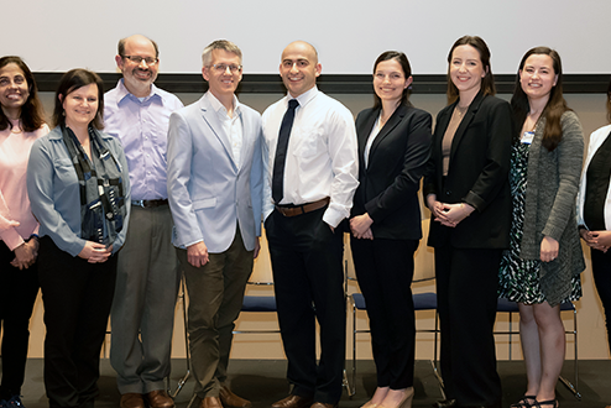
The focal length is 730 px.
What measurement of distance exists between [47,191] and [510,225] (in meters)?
2.14

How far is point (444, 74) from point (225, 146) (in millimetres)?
1830

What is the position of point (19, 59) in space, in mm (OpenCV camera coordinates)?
(-1327, -670, 3437)

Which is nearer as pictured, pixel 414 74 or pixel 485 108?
pixel 485 108

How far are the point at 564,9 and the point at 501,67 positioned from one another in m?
0.54

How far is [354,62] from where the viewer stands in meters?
4.75

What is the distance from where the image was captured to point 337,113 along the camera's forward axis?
3.57 metres

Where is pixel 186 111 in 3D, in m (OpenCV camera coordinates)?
(-0.58, -0.45, 3.58)

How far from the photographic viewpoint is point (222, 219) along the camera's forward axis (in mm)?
3615

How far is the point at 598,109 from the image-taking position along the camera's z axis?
4779 mm

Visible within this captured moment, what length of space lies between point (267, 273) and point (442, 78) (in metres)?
1.68

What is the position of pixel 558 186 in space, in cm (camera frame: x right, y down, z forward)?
(120, -9, 344)

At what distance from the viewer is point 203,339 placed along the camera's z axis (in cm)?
367

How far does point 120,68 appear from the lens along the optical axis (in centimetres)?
384

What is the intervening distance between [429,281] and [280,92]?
5.15ft

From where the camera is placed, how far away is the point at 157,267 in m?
3.81

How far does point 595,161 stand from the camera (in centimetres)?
353

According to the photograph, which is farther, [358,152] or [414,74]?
[414,74]

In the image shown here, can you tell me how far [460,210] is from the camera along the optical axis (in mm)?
3438

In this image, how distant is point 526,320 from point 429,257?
97 centimetres
